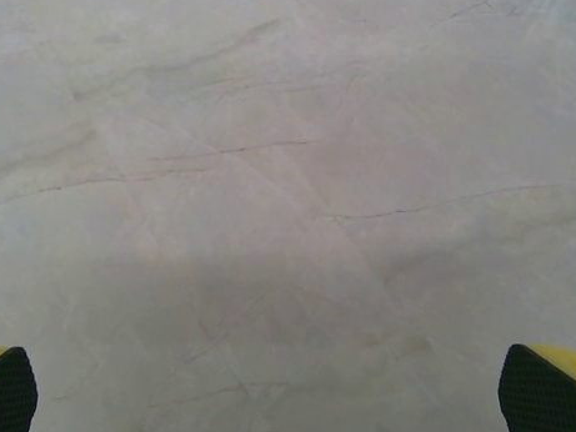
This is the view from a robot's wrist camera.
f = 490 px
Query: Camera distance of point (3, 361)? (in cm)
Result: 8.2
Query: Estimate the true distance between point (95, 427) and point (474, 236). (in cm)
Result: 13.2
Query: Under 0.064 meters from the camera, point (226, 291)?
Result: No.
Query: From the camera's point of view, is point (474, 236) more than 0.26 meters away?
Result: No.
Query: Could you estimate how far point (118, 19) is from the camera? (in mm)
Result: 215
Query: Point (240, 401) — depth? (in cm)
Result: 14.1
